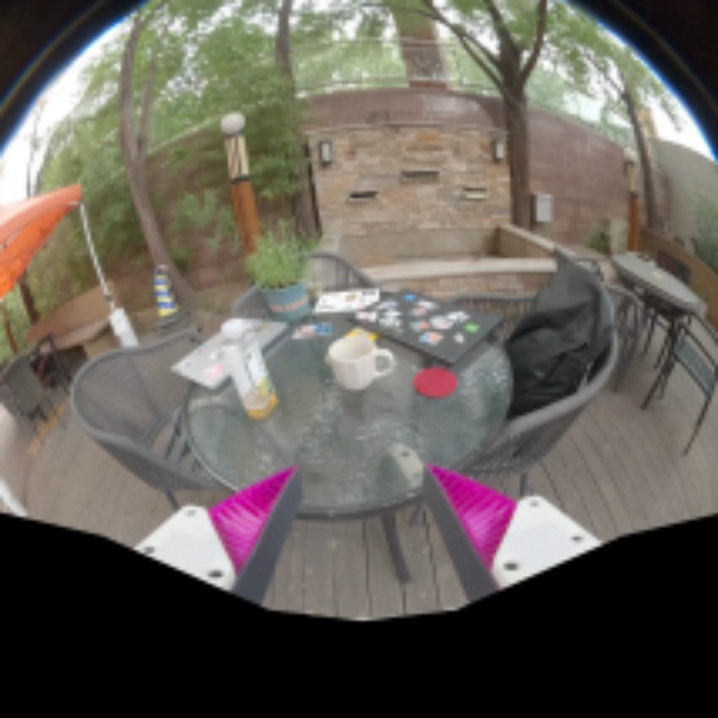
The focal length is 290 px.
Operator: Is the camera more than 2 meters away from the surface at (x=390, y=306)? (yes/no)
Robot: no
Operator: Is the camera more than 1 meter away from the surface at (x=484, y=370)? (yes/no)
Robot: no
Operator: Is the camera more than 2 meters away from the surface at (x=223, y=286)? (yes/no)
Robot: yes
